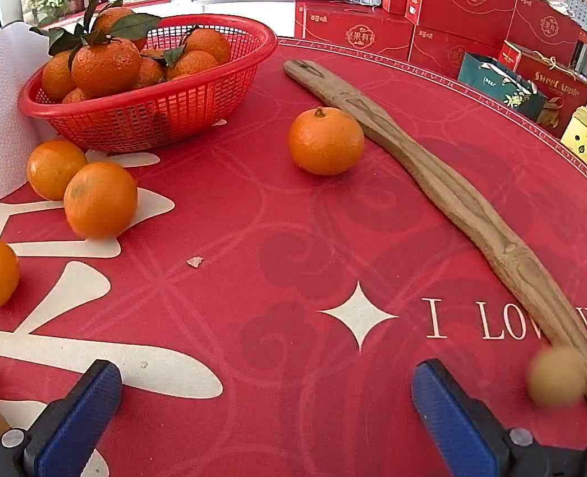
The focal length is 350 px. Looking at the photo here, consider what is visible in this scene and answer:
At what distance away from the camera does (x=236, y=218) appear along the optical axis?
0.513ft

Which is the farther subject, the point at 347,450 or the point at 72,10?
the point at 72,10

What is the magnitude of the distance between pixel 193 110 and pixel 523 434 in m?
0.19

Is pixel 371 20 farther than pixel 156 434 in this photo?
Yes

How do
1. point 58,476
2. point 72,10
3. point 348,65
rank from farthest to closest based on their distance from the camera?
point 72,10 → point 348,65 → point 58,476

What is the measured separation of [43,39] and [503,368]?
0.33m

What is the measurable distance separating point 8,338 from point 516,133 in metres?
0.38

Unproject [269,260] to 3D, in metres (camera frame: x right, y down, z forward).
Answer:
(-0.010, 0.009, 0.142)

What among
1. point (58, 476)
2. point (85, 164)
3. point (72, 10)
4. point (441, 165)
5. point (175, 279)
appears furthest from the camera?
point (72, 10)

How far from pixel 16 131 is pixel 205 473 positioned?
0.683 ft

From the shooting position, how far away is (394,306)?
0.13m

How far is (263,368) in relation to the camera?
11.2 centimetres

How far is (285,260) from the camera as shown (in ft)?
0.47

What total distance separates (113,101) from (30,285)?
0.307ft

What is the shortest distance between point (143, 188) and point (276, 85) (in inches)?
5.53

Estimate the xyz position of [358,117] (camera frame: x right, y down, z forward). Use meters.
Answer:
(0.042, -0.077, 0.208)

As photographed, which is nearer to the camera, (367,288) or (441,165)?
(367,288)

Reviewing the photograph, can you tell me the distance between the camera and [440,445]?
8.2cm

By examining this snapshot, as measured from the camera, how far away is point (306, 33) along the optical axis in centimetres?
110.3

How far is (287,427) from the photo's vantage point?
99 millimetres

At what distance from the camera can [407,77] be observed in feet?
0.95

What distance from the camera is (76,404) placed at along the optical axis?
7.2cm

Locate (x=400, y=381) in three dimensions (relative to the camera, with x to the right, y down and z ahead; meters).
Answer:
(0.039, 0.050, 0.112)
